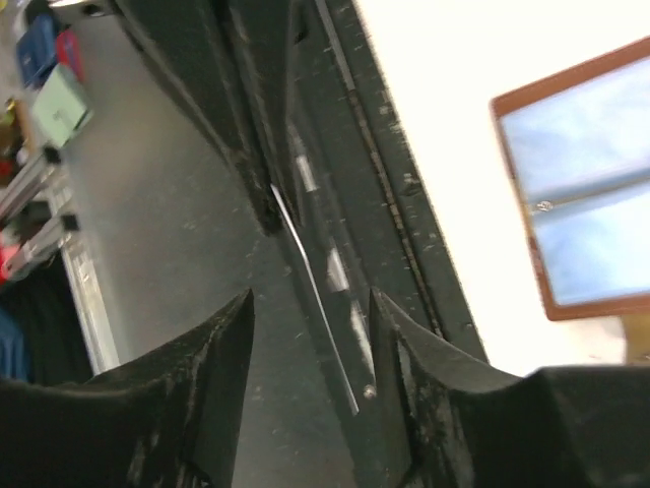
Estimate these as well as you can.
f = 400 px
Is the holder located at (584, 193) further away from the camera than the desk located at (457, 61)?
No
Is the spot at (305, 184) further away from the camera than the spot at (447, 253)?
Yes
Is the spot at (509, 65) further away from the camera than the spot at (209, 246)?
No
Is the spot at (526, 31) further away from the camera than the spot at (80, 266)?
No
Estimate depth: the spot at (494, 321).
I'd say 296 millimetres.
